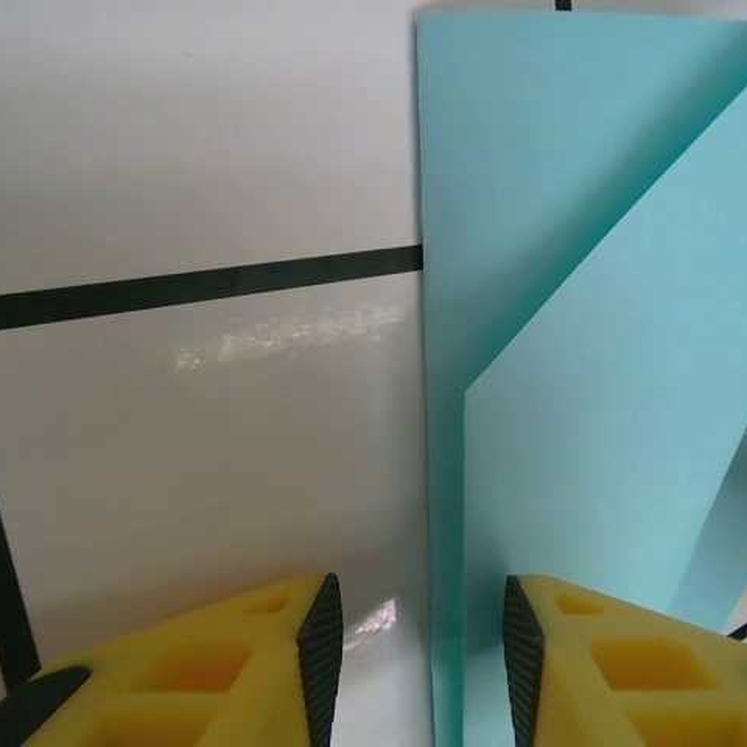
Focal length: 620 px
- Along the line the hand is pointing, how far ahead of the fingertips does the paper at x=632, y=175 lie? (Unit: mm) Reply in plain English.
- Along the tool axis, the paper at x=632, y=175 sits beyond the tool tip by 35 mm.
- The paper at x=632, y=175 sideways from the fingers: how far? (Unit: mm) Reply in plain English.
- The lateral shift required before the jaws line up with the paper at x=632, y=175 is 34 mm to the right.
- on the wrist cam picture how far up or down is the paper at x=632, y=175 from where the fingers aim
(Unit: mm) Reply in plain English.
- In the gripper's frame, the paper at x=632, y=175 sits relative to its pointing line, up or down, at 58 mm up.
